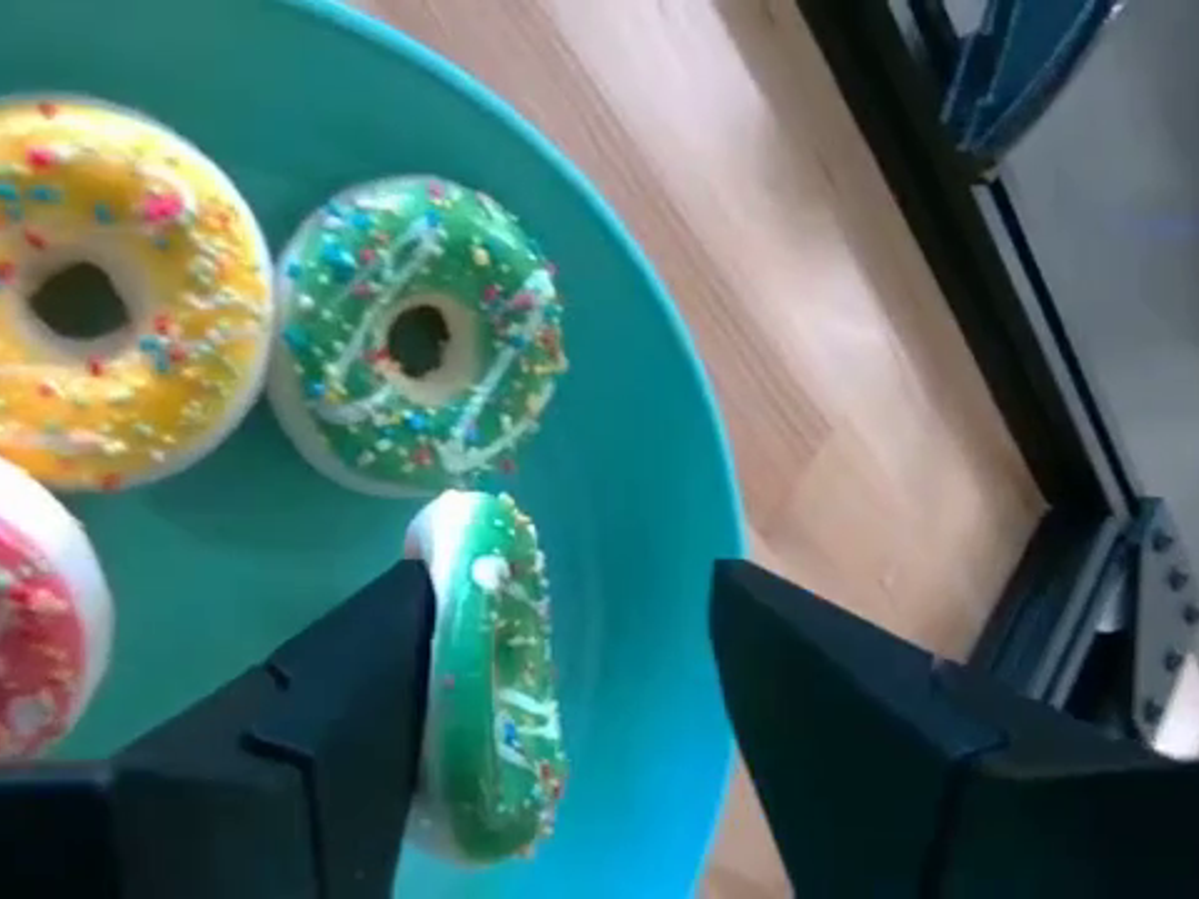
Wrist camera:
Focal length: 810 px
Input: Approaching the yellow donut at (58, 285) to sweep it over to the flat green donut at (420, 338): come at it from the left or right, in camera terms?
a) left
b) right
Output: a
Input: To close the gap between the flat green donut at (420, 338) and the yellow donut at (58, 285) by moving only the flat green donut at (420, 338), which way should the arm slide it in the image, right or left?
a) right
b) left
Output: b
